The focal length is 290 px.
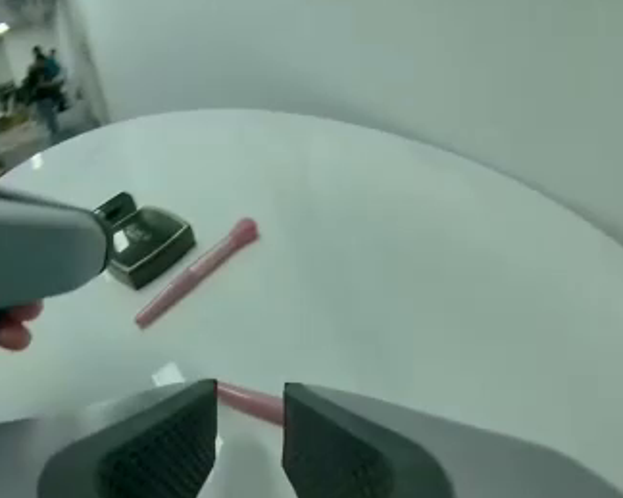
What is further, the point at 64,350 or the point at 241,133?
the point at 241,133

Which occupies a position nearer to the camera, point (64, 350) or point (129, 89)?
point (64, 350)

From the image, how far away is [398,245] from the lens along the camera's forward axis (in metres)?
0.23

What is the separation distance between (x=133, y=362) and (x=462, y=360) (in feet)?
0.62

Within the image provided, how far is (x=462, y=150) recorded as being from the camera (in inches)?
14.16

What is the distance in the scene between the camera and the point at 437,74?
332mm

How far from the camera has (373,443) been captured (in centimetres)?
6.7

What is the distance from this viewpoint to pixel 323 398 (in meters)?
0.09

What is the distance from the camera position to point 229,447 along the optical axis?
0.12m

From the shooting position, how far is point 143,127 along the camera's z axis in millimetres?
447

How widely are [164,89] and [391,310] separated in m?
1.18

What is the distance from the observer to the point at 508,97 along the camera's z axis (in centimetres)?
28.7

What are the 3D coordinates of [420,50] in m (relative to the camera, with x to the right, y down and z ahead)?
(0.148, -0.251, 0.331)

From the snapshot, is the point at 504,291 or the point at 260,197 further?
the point at 260,197

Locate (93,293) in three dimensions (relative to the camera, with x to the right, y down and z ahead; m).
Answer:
(-0.160, 0.034, 0.177)

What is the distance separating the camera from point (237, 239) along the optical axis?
217 mm

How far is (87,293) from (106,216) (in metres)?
0.08

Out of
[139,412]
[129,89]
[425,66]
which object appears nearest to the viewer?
[139,412]

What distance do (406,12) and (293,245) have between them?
13.48 inches

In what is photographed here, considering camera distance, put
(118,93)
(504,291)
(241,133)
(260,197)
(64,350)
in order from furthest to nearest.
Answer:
(118,93) → (241,133) → (260,197) → (504,291) → (64,350)

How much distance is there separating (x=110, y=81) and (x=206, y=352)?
236.4 cm

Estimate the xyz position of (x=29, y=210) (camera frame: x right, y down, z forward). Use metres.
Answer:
(-0.077, -0.011, 0.057)

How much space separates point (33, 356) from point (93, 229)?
5.88 inches
